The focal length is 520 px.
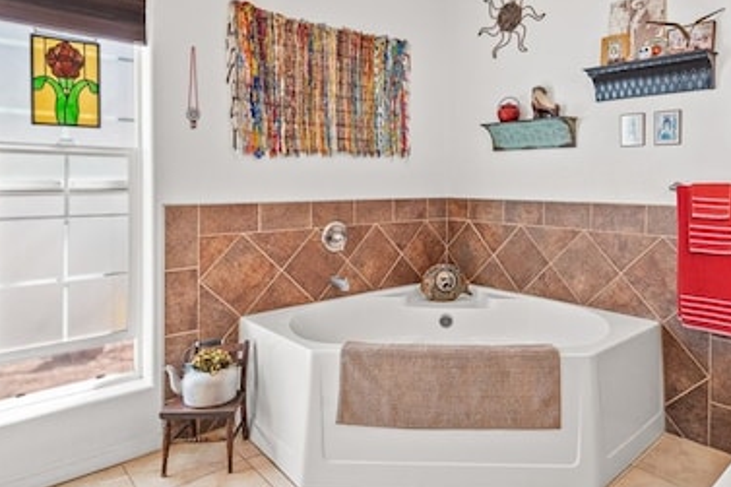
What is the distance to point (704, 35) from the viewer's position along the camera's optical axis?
6.91 feet

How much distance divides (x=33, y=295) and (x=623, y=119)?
9.16ft

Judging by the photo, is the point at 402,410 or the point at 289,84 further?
the point at 289,84

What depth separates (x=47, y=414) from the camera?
2.30 m

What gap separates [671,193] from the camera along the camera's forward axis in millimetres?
2316

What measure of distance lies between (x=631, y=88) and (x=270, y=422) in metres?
2.35

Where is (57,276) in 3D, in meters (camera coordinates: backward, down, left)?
(-2.39, 0.12, 1.28)

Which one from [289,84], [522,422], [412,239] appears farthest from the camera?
[412,239]

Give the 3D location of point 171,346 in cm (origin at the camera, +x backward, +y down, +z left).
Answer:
(-258, 45, 87)

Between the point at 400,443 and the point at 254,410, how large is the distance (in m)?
0.82

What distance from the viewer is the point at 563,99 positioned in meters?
2.74

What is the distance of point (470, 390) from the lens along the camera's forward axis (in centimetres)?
207

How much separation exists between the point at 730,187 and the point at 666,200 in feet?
1.05

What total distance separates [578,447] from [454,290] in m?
1.21

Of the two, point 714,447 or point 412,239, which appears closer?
point 714,447

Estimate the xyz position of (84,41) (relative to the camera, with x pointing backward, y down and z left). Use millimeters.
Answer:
(-2322, -885, 1197)

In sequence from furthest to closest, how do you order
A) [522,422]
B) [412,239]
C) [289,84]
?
1. [412,239]
2. [289,84]
3. [522,422]

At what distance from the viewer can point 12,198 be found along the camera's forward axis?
2.29 meters

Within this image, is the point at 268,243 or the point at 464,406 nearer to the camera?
the point at 464,406

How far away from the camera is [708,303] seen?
2.17 metres

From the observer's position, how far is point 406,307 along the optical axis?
3.07 metres

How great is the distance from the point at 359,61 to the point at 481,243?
4.53 feet

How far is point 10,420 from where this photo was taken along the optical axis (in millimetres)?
2244
